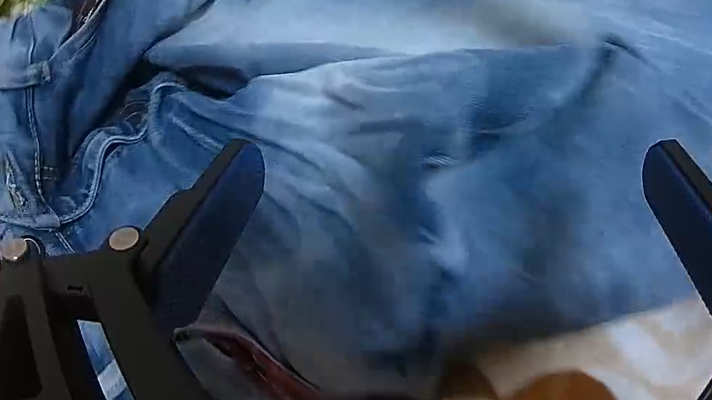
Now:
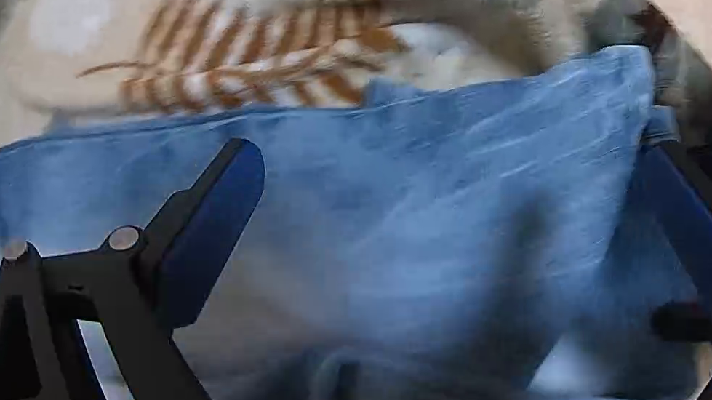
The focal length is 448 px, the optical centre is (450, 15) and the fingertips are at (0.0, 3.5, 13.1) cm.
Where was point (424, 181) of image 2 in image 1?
out of view
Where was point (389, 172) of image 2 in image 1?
out of view
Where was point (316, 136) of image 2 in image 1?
out of view
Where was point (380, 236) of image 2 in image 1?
[633, 0]
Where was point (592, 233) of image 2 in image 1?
out of view
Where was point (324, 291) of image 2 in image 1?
[592, 14]
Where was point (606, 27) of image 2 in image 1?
out of view
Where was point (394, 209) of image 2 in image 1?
out of view
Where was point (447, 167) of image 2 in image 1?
out of view
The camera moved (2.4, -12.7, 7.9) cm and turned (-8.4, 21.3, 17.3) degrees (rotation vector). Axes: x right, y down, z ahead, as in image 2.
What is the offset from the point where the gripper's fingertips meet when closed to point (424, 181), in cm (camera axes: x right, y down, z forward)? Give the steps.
In image 1: out of view, so can't triangulate
Depth ≈ 14.7 cm
Right of the camera ≈ -0.9 cm
Down from the camera ≈ 5.7 cm
From the fingertips = (right, down, depth) − fingertips = (-0.9, 5.7, 14.7) − (0.0, 3.5, 13.1) = (-0.9, 2.2, 1.6) cm
Would closing now pinch that exact spot? no
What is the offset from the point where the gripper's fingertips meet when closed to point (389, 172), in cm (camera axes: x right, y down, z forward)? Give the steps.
In image 1: out of view, so can't triangulate
Depth ≈ 14.9 cm
Right of the camera ≈ -2.1 cm
Down from the camera ≈ 5.5 cm
From the fingertips = (right, down, depth) − fingertips = (-2.1, 5.5, 14.9) − (0.0, 3.5, 13.1) = (-2.1, 2.0, 1.8) cm
Would closing now pinch that exact spot? no
